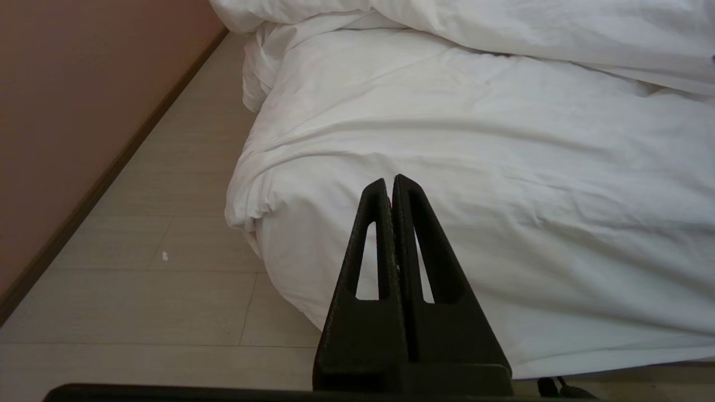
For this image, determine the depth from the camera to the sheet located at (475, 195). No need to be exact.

I'd estimate 0.37 meters.

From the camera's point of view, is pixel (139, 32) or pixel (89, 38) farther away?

Pixel (139, 32) is more distant.

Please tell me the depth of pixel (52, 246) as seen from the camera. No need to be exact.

Estimated at 1.02 meters.

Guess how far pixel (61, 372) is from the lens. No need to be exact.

Estimated at 0.81 meters.

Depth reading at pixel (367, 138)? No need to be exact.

0.39 meters.

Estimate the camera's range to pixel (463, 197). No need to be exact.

Its depth is about 0.37 meters.

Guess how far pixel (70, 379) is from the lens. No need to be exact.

0.81 meters.

